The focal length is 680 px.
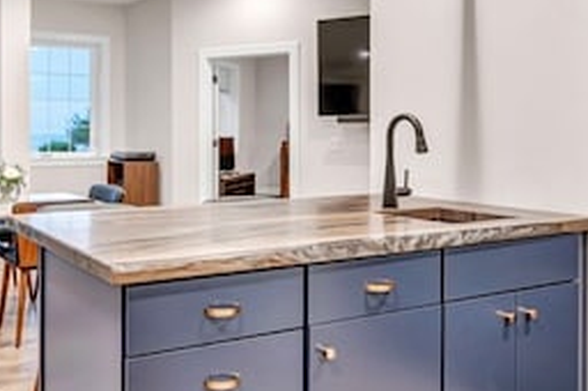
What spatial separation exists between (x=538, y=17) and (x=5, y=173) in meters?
3.31

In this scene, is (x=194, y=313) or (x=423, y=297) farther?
(x=423, y=297)

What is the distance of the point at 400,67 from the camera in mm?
2941

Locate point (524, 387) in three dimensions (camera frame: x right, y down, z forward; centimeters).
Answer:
(71, 60, 239)

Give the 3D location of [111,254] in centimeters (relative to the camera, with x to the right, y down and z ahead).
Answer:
(-43, 13, 155)

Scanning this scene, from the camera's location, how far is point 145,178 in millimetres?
7625

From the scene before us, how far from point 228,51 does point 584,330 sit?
5168 millimetres

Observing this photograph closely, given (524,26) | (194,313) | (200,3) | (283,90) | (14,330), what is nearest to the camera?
(194,313)

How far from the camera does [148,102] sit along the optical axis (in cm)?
785

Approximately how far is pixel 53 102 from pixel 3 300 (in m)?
4.46

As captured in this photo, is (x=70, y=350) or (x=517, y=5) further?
(x=517, y=5)

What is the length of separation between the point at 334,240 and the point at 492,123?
1179 millimetres

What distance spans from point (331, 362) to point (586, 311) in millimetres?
1154

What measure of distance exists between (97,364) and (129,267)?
329mm

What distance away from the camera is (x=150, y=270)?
1.47 m

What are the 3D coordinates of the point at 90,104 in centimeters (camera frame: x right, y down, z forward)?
(-259, -115, 821)

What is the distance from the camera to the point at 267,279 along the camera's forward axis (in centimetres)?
171

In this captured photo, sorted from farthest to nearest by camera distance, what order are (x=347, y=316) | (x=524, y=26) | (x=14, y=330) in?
(x=14, y=330)
(x=524, y=26)
(x=347, y=316)

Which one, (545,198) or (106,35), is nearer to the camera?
(545,198)

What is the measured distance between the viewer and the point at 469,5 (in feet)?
8.99

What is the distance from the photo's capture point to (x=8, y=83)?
6.04m

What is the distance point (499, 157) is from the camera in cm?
273

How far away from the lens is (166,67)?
753 cm
